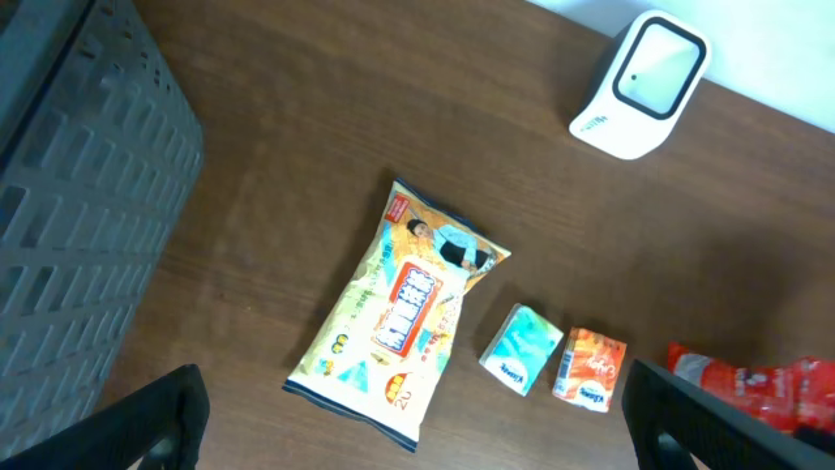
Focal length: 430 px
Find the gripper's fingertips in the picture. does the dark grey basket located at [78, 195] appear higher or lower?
The dark grey basket located at [78, 195] is higher in the picture.

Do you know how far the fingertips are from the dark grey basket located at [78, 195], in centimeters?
Something like 22.8cm.

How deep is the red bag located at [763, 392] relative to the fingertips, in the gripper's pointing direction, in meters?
Around 0.212m to go.

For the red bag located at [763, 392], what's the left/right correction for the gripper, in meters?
Estimate: 0.316m to the right.

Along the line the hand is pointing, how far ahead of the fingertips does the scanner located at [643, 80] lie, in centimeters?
38.2cm.

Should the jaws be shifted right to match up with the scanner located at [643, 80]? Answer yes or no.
Yes

